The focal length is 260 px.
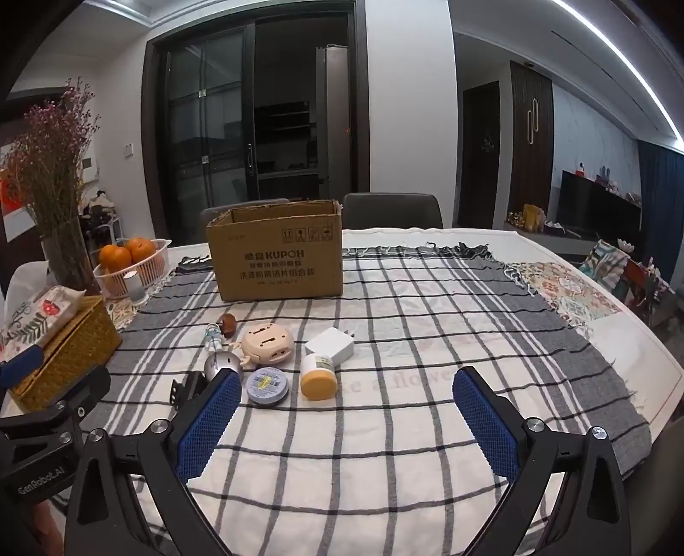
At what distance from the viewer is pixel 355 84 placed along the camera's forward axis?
124.5cm

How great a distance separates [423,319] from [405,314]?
0.100ft

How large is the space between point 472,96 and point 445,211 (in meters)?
2.545

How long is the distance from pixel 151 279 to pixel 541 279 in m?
0.991

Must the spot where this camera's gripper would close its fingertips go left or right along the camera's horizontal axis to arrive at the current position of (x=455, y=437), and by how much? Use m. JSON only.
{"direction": "right", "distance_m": 0.112}

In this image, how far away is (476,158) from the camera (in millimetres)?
2906

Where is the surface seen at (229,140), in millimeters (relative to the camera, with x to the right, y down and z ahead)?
(-762, -1010, 1391)

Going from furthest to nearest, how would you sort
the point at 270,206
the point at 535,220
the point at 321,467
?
the point at 535,220, the point at 270,206, the point at 321,467

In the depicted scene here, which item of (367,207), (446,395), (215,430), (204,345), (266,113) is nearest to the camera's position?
(215,430)

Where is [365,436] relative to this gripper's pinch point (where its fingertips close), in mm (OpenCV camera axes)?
(19, 106, 108)

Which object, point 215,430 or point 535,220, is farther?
point 535,220

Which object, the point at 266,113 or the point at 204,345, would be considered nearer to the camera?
the point at 204,345

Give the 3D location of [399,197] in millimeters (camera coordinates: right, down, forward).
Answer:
(195, -352, 895)

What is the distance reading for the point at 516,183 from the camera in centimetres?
223.1

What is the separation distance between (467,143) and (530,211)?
1.618m

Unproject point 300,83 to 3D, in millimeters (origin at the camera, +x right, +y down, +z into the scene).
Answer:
(-494, -2304, 2161)

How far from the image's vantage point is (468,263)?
0.596m

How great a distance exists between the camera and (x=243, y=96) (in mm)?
1229

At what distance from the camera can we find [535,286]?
1.630 feet

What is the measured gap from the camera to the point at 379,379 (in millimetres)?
306

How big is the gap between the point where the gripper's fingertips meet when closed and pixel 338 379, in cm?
19.2

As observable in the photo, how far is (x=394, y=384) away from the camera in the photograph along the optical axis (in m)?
0.298

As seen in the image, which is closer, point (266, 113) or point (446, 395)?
point (446, 395)

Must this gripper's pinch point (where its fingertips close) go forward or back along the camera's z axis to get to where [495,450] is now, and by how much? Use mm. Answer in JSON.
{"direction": "back", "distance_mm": 64}

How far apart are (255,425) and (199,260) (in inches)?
22.94

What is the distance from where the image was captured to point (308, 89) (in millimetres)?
2209

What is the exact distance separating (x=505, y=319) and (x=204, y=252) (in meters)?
0.808
